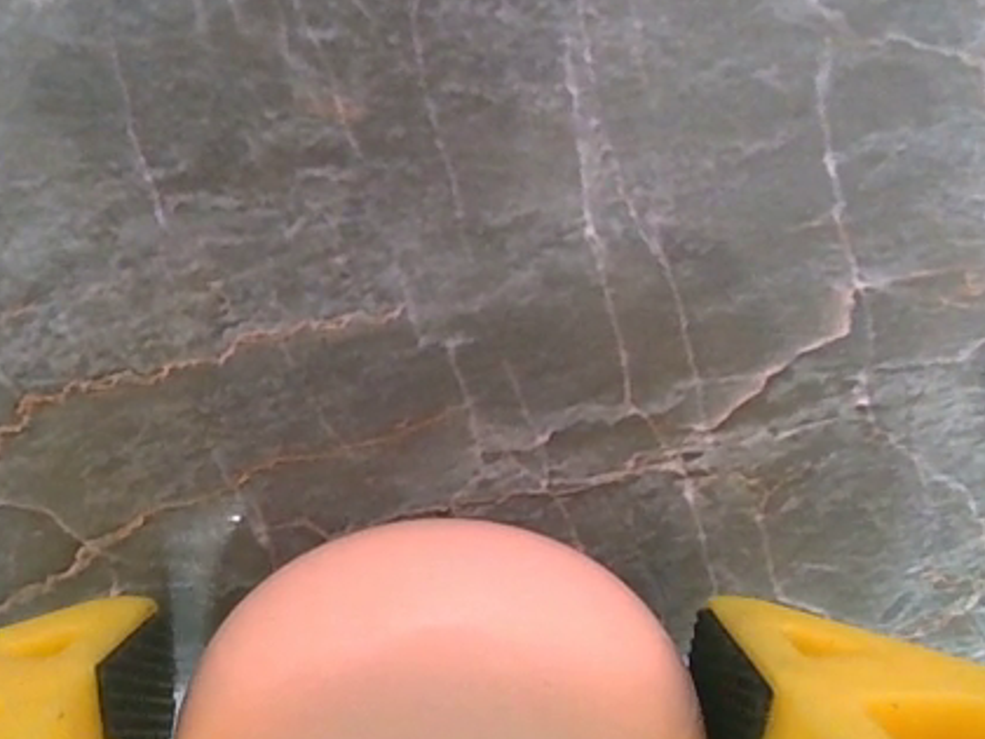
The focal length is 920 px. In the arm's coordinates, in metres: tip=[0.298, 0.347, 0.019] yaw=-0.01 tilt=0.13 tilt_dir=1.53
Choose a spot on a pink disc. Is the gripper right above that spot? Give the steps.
Pink disc: at (442, 688)
Where the gripper would land: (430, 637)
Error right in the image: about 0.001 m
Error up in the image: about 0.009 m (as if seen from straight overhead; perspective puts the point's pixel below the landing spot)
Image right, in the arm's axes = (cos(yaw), sin(yaw)) = (cos(-0.01), sin(-0.01)) = (1.000, -0.010)
Image up, in the arm's axes = (-sin(yaw), cos(yaw)) = (0.010, 1.000)
Move = error right * image right + error up * image up = 0.001 * (1.000, -0.010) + 0.009 * (0.010, 1.000) = (0.001, 0.009) m
Target = tip + move = (0.298, 0.347) + (0.001, 0.009) = (0.299, 0.356) m
Length of the move = sqrt(0.001^2 + 0.009^2) = 0.009 m
Lined up (within 0.02 m)? 0.009 < 0.02, so yes
